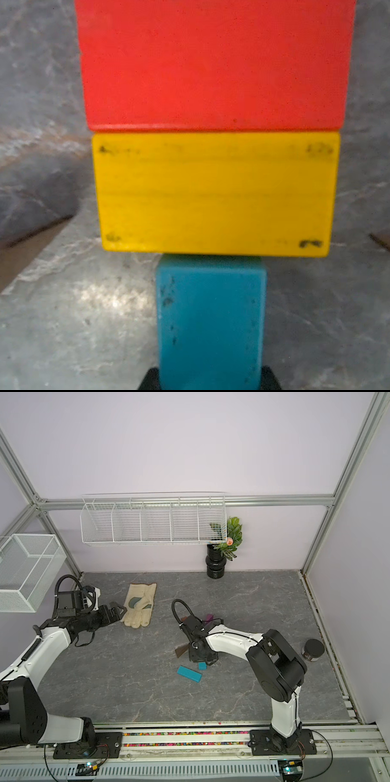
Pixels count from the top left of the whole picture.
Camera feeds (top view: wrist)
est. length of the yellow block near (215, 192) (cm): 5.8
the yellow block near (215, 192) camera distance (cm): 7.0
